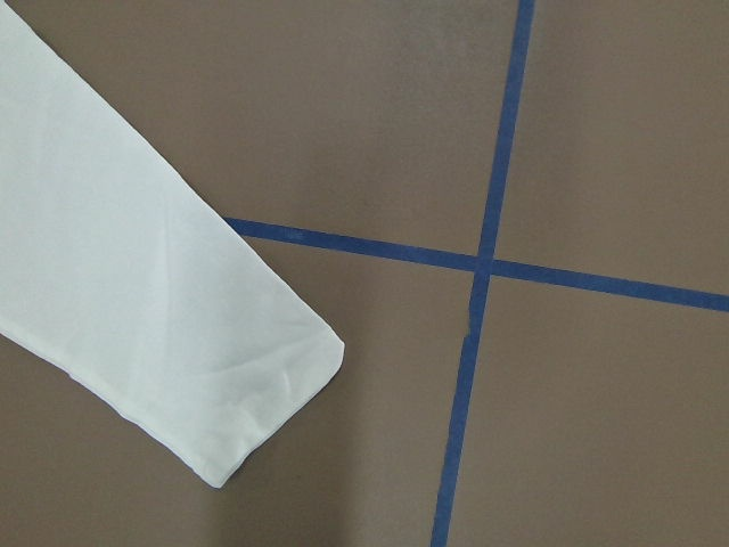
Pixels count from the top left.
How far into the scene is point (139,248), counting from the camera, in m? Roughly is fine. 0.34 meters
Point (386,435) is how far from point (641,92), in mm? 267 millimeters
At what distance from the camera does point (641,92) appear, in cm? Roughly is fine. 33 centimeters
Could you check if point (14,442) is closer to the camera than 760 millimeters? Yes
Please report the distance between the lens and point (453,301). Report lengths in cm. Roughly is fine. 33 centimeters
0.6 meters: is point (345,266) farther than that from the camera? No
